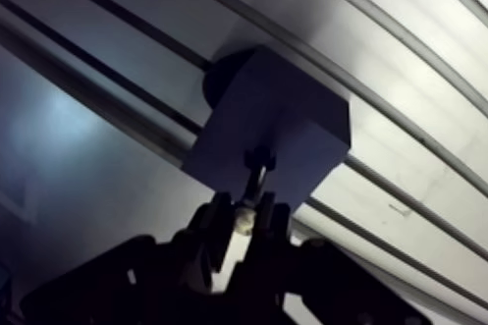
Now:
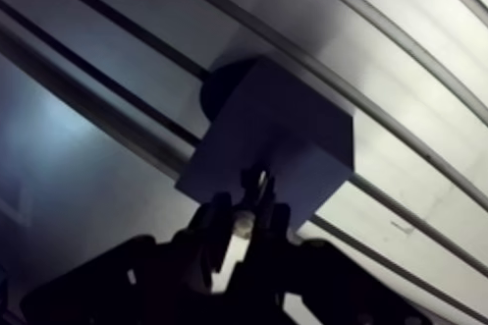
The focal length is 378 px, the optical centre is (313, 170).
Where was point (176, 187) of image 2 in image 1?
[181, 169]
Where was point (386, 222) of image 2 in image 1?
[383, 205]
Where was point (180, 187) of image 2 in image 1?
[184, 169]
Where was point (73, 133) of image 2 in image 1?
[79, 126]
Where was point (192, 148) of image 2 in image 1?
[194, 137]
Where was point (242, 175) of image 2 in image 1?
[245, 156]
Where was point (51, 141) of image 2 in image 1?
[57, 136]
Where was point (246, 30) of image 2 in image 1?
[246, 22]
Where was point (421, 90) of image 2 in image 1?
[413, 75]
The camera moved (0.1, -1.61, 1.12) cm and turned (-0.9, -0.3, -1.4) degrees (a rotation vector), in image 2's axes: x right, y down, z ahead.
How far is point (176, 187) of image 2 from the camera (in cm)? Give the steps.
In image 1: (181, 169)
Lens distortion: too large to triangulate
Depth ~ 21.1 cm
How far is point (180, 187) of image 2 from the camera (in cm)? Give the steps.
In image 1: (184, 169)
Lens distortion: too large to triangulate
Depth ~ 21.0 cm
